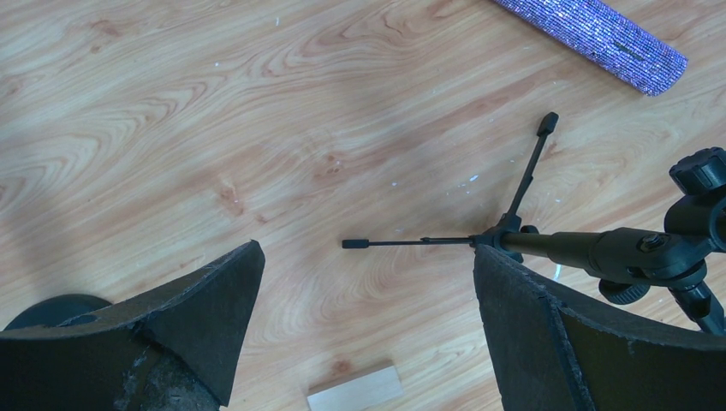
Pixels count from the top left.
Which sits further from the lens, the point at [637, 377] or the point at [402, 152]? Answer in a sentence.
Answer: The point at [402, 152] sits farther back.
Please verify whether the lens is less than 20 cm from the point at [524, 79]. Answer yes or no.
Answer: No
Q: distance between the point at [402, 152] and the point at [637, 377] in cm? No need to be exact. Answer in a sentence.
Answer: I'd say 27 cm.
How big is the depth gap between the point at [86, 48] and the point at [217, 288] in cm? No need to be exact. Tell me briefly.
Answer: Approximately 21 cm.
